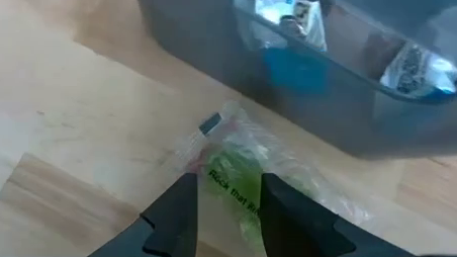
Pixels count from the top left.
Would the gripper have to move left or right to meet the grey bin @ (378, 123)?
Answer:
right
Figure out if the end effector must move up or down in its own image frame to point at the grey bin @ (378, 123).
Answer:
up
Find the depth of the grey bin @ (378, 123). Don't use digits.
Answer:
nine centimetres
